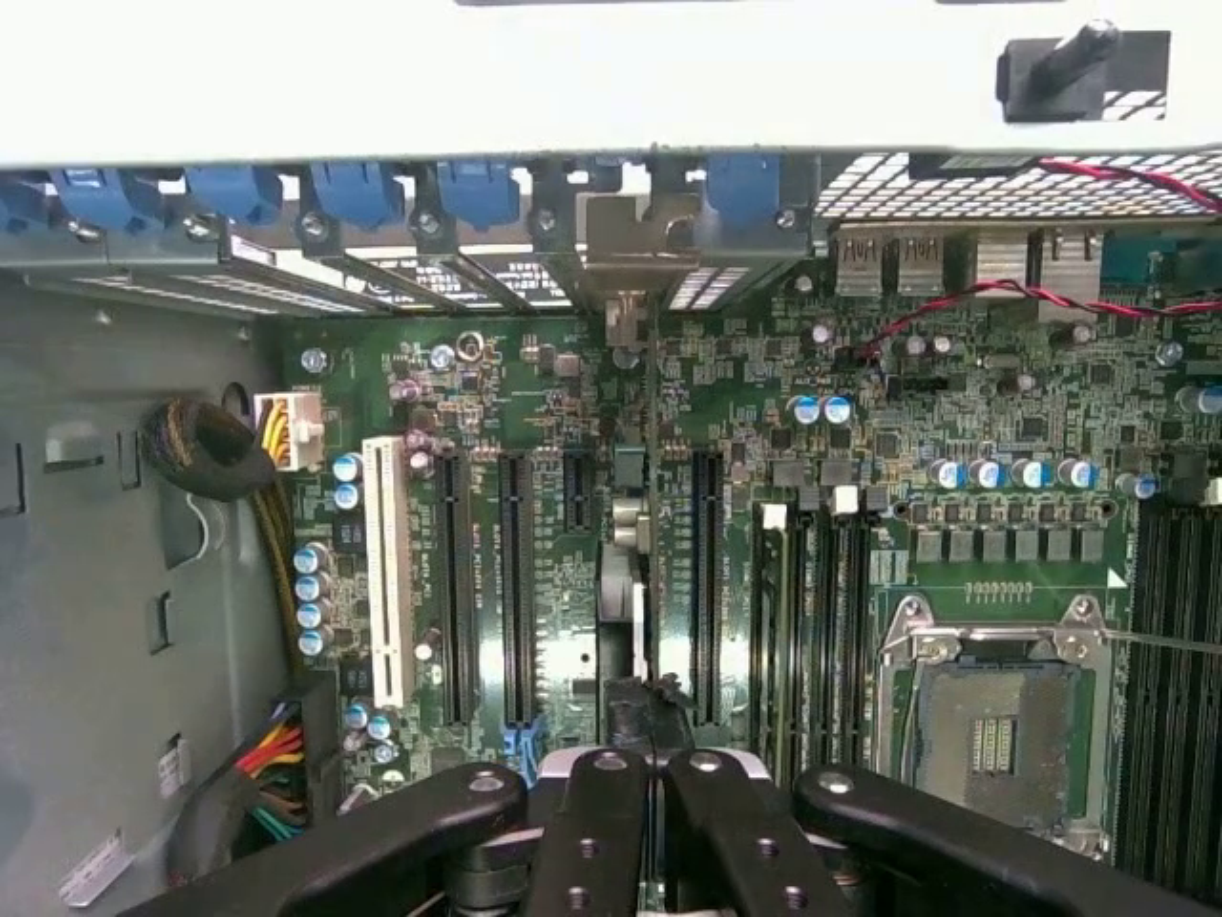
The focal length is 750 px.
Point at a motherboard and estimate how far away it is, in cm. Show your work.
Pixel: (875, 549)
Edge pixels: (295, 500), (1173, 580)
Size in pixels = √((1173 - 295)² + (580 - 500)²) = 882 px
Physical size ≈ 28.6 cm
Distance = focal length × physical size / size in pixels = 750 × 28.6 / 882 = 24.3 cm
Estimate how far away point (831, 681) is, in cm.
24.7
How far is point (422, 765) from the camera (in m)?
0.254
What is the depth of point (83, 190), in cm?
11.7
